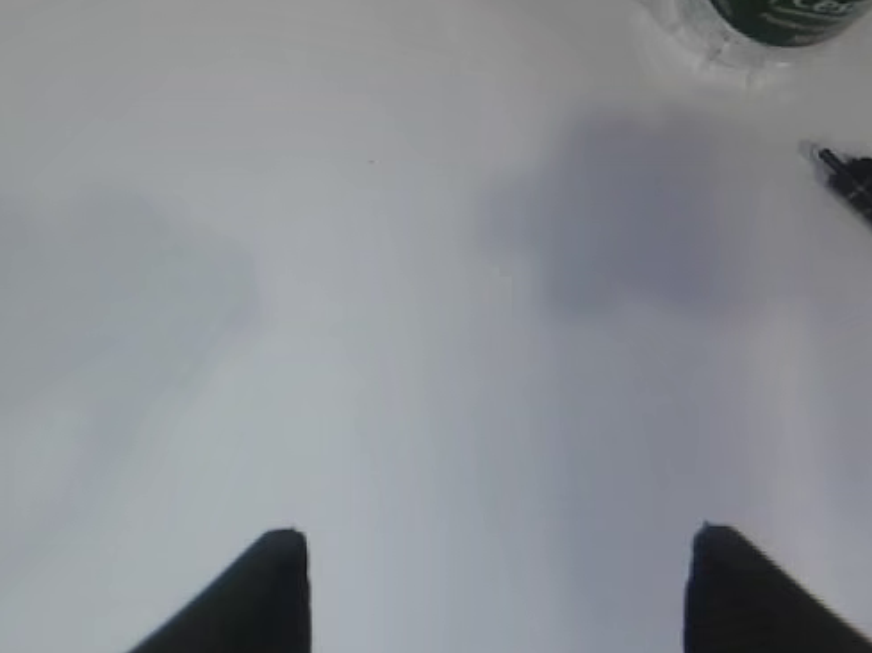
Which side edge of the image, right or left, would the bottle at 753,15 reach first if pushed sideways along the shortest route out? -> Right.
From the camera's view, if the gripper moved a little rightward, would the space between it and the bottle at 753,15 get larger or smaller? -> Smaller.
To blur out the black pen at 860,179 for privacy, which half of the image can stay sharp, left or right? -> Left.
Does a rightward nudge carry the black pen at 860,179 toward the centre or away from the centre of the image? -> Away from the centre.
